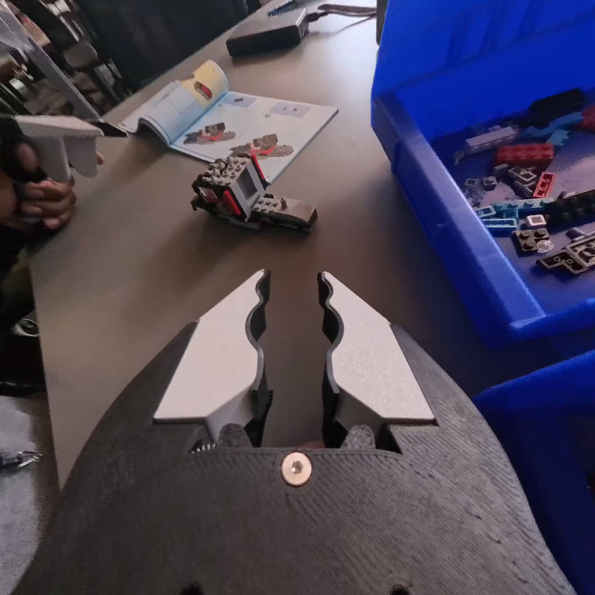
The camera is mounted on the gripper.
> Relative to the camera, is the partly built lego truck located at [251, 200] nearer than the booklet located at [231, 119]? Reply YES or NO.
YES
> need distance the booklet located at [231, 119] to the partly built lego truck located at [251, 200]
Reply in plain English.
It's about 194 mm.
> what is distance of the point at [42, 479] to the camera
Reply in plain English.
175 mm or so.
> Can you tell me which is farther away, the point at [491, 550] or the point at [432, 39]? Reply in plain English.
The point at [432, 39] lies farther out.
